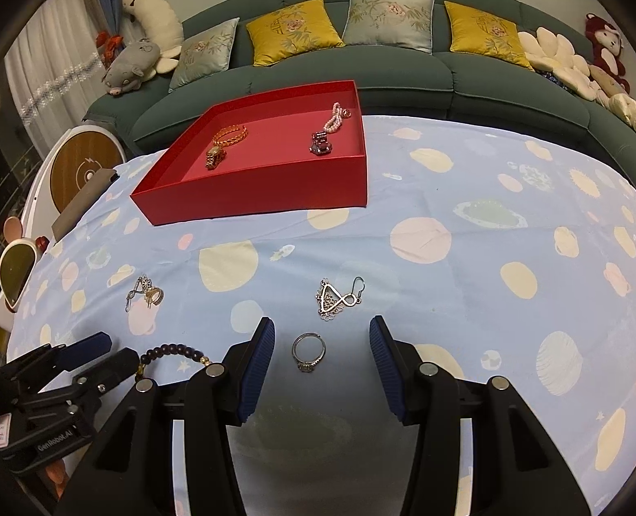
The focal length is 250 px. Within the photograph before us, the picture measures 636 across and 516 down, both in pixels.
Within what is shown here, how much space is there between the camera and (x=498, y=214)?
17.8 cm

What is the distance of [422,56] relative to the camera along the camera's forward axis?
63.7 cm

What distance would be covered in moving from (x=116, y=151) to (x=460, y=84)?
59.68 inches

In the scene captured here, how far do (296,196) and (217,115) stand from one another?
0.964ft

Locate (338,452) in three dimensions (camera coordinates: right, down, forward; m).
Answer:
(0.011, 0.104, 0.104)

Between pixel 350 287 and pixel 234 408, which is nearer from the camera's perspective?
pixel 234 408

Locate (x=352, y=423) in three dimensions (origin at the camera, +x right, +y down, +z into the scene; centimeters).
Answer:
(1.8, 8.9, 11.3)

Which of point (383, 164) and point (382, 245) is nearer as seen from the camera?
point (382, 245)

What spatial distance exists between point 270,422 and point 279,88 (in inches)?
36.01

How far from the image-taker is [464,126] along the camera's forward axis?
27.3 centimetres

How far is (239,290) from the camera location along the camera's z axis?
6.95 inches

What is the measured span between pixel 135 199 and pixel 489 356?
1.096ft

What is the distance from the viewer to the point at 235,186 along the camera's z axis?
196 mm

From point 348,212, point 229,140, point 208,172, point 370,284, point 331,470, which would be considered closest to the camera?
point 331,470

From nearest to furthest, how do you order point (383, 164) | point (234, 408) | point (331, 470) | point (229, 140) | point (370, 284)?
point (234, 408)
point (331, 470)
point (370, 284)
point (383, 164)
point (229, 140)

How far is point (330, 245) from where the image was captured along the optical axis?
18.6 cm

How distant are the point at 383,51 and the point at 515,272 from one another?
0.965 m

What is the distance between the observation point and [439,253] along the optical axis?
0.167 meters

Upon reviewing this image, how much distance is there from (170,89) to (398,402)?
162.1 cm

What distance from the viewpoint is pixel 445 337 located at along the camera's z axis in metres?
0.131

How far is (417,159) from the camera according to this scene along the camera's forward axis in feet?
0.775

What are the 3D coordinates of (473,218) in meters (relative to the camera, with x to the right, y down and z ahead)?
(0.130, -0.033, 0.180)

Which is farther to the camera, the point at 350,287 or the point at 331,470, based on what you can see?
the point at 350,287
